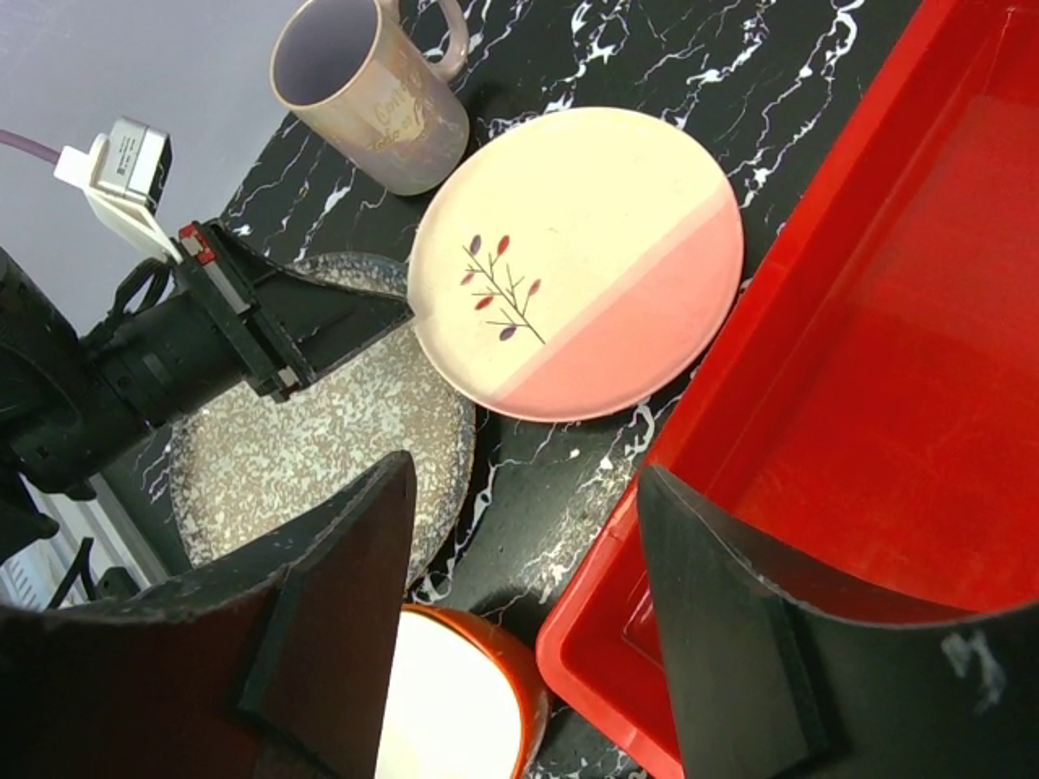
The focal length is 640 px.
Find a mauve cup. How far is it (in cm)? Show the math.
Pixel: (330, 68)
Endpoints: (278, 97), (455, 97)
Size in the image = 455 - 278 = 177 px
Real size: about 11.9 cm
Depth = focal length * real size / size in the image = 640 * 11.9 / 177 = 43.0 cm
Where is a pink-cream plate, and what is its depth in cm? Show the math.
Pixel: (578, 252)
Endpoints: (436, 369), (713, 162)
Size in the image = sqrt((713 - 436)^2 + (369 - 162)^2) = 346 px
Real size: about 20.9 cm
Depth = focal length * real size / size in the image = 640 * 20.9 / 346 = 38.7 cm
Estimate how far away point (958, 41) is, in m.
0.30
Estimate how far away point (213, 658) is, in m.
0.06
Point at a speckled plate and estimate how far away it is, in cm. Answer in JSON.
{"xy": [254, 461], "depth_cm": 48.2}
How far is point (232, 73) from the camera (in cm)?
57.3
